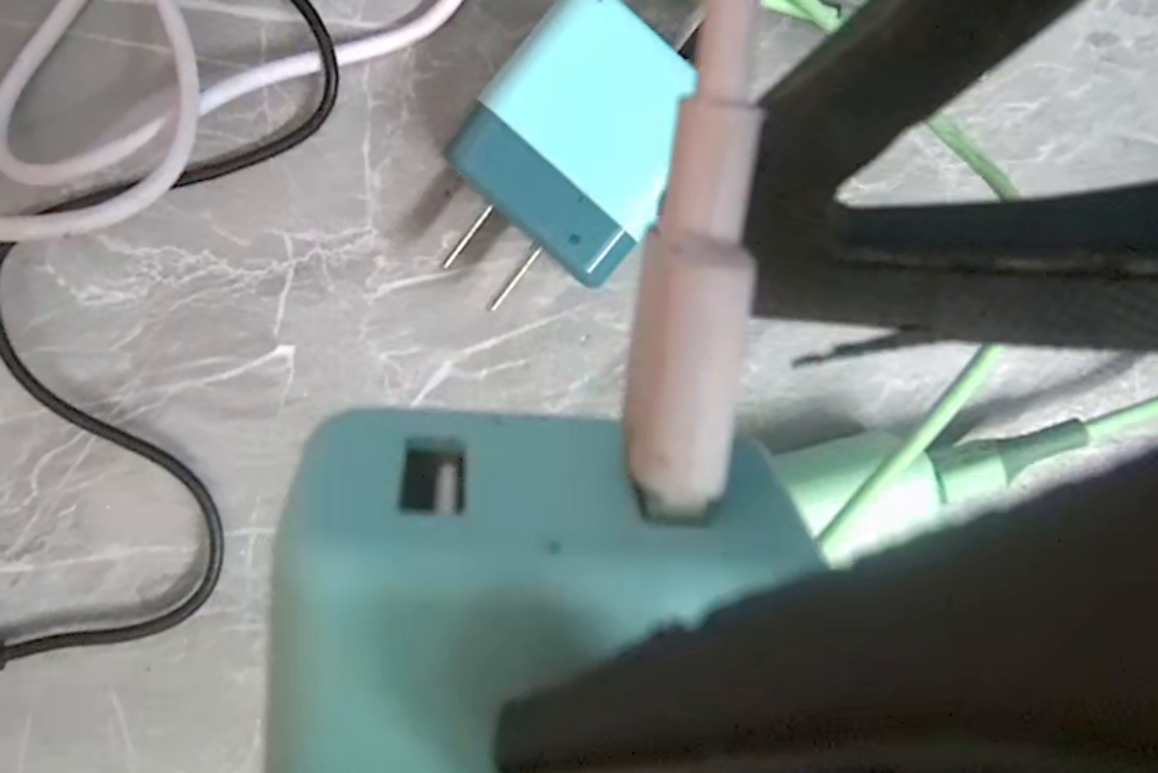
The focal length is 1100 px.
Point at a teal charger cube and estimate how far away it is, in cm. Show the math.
Location: (557, 149)
Edges: (515, 223), (663, 40)
Size in the image = √((663 - 515)² + (223 - 40)²) = 235 px
Real size ≈ 4.4 cm
Distance = focal length × real size / size in the image = 1100 × 4.4 / 235 = 20.6 cm
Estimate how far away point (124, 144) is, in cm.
21.4
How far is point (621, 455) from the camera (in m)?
0.087
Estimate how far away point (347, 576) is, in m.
0.074
